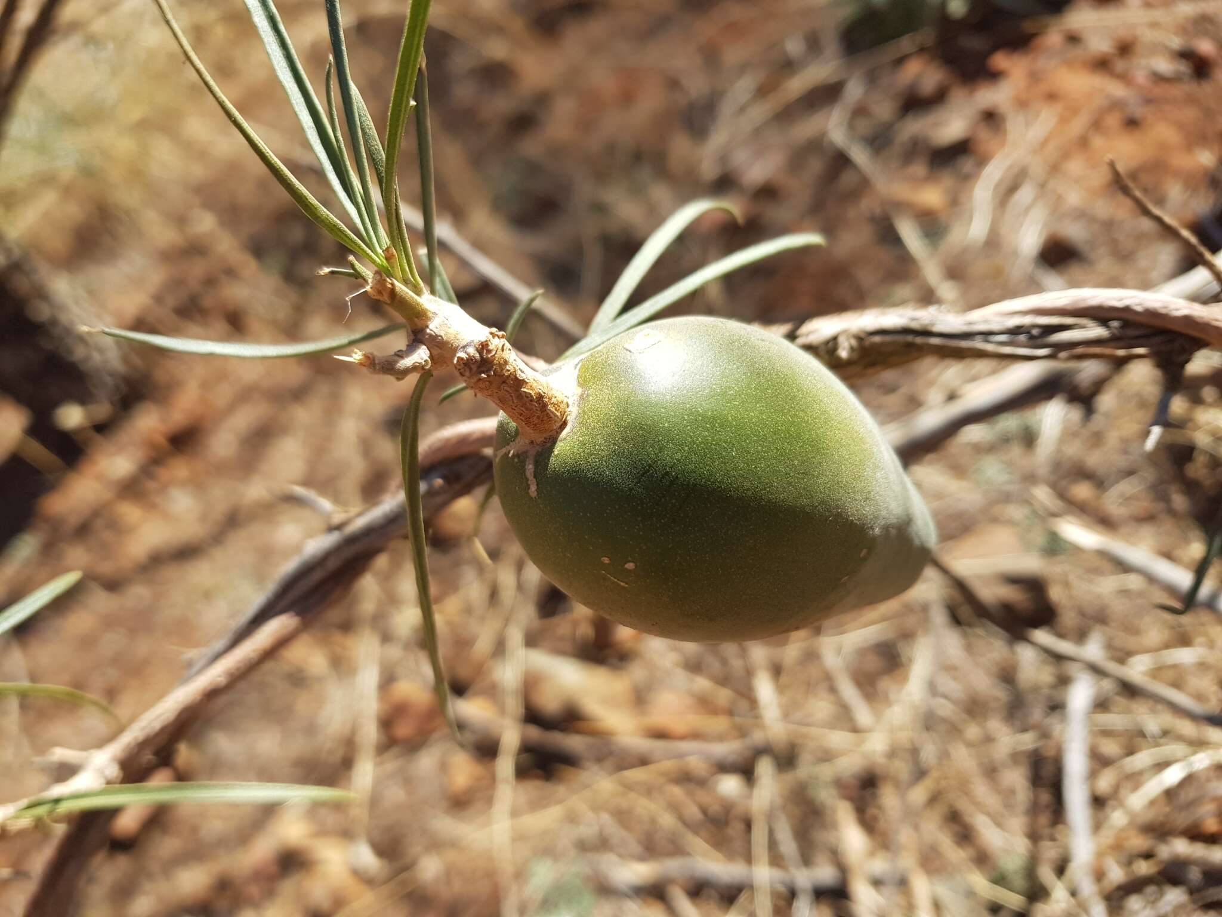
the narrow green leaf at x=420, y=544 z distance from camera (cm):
14.2
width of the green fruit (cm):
4.4
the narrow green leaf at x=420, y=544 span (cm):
5.1
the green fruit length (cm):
6.1
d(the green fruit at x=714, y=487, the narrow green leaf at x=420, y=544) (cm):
4.3
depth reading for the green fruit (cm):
13.3
